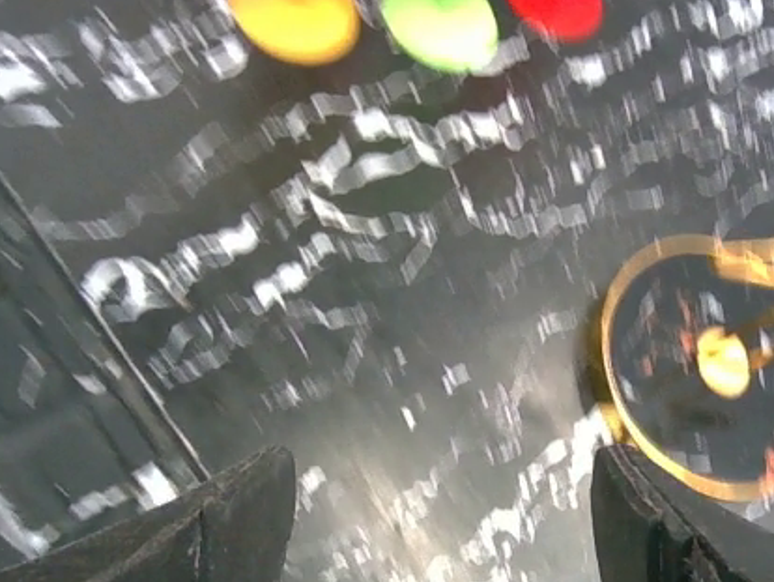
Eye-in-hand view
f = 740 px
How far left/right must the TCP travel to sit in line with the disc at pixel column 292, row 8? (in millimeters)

left by 101 millimeters

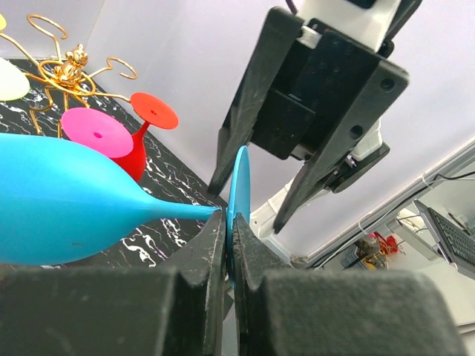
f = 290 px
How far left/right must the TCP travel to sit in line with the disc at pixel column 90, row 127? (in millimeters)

left by 151 millimeters

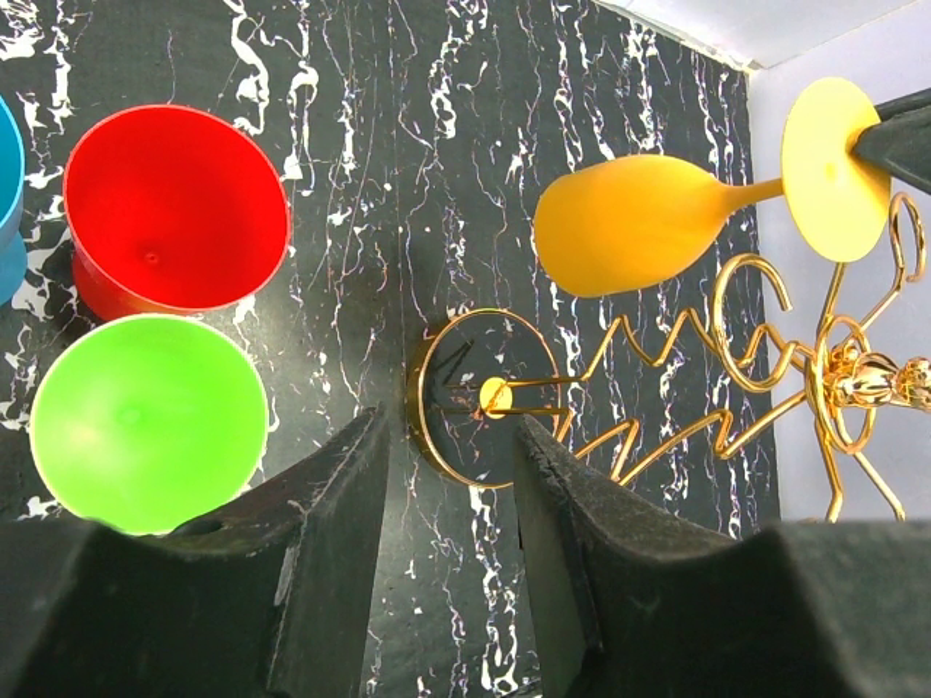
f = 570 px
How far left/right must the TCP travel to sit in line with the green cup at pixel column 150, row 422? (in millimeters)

left by 163 millimeters

